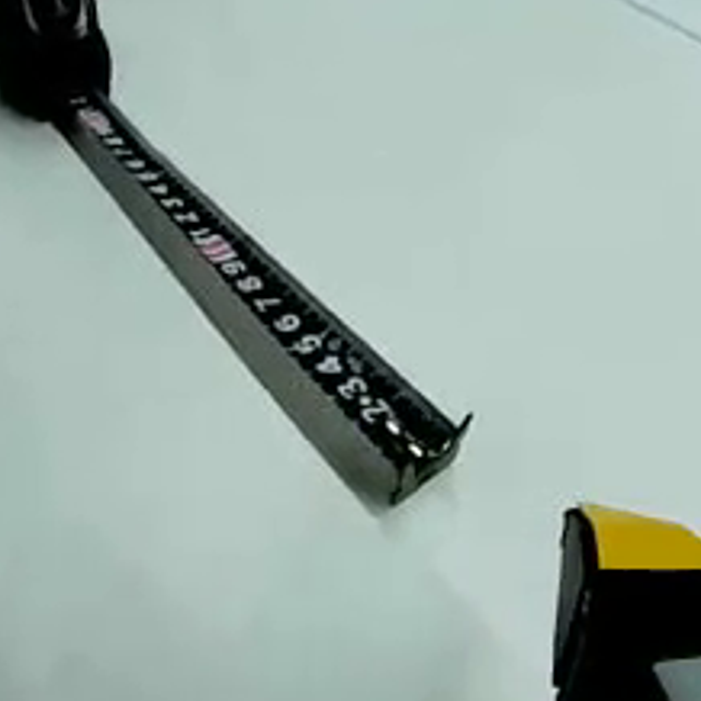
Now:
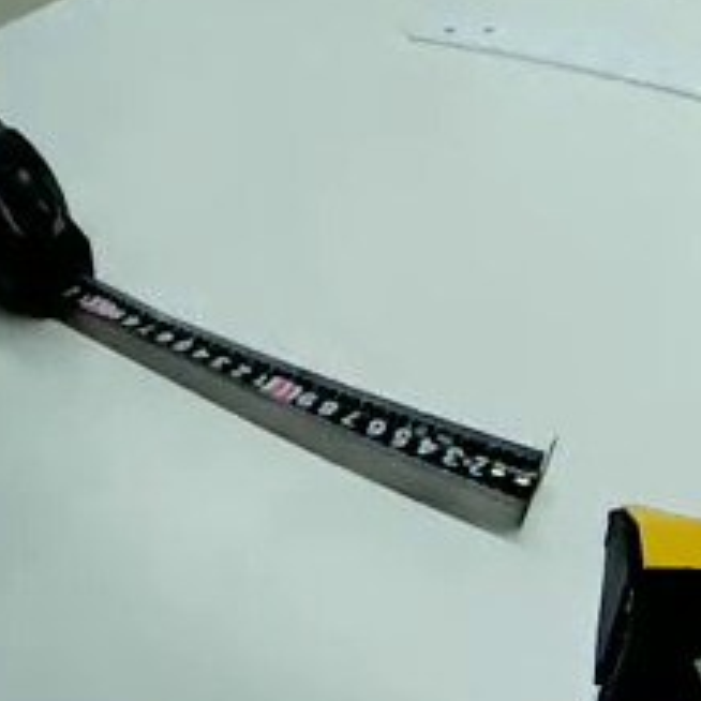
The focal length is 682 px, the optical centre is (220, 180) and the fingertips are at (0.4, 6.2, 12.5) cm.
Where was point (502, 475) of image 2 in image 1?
[396, 433]
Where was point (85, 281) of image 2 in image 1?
[94, 94]
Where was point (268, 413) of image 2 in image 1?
[192, 269]
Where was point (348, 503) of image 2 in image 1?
[233, 400]
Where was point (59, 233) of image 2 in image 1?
[80, 37]
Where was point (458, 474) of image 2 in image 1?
[346, 411]
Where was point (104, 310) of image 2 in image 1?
[97, 124]
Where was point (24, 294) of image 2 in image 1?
[26, 89]
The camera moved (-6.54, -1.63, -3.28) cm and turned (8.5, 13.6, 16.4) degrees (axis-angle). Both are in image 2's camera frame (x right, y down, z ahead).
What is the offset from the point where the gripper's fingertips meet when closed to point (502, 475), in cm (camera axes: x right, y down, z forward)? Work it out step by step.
Match in image 1: (396, 433)
Lens distortion: too large to triangulate
Depth by eye: about 19.4 cm
Right of the camera: about 9.2 cm
Down from the camera: about 9.6 cm
From the fingertips = (right, down, depth) - fingertips = (9.2, 9.6, 19.4) - (0.4, 6.2, 12.5) = (8.8, 3.4, 6.9) cm
Is that point where the fingertips would close? no
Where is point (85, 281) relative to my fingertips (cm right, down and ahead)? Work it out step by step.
Match in image 1: (94, 94)
Lens distortion: small
Without the rotation = (94, 94) rotated by (-8.5, -13.6, -16.4) degrees = (-88, 258)
Shift in x = -88 - 85 = -173 px
Pixels from centre = -88 - 220 = -308 px
Depth = (focal length * move right - pixels from centre * move ahead) / shift = (682 * (-6.54) - (-308) * (-3.28)) / (-173) = (-4460.28 - 1010.24) / (-173) = -5470.52 / (-173) = 31.6 cm
Right of the camera: about -6.4 cm
Down from the camera: about 4.8 cm
From the fingertips = (right, down, depth) - fingertips = (-6.4, 4.8, 31.6) - (0.4, 6.2, 12.5) = (-6.8, -1.4, 19.1) cm
Is that point where the fingertips would close? no
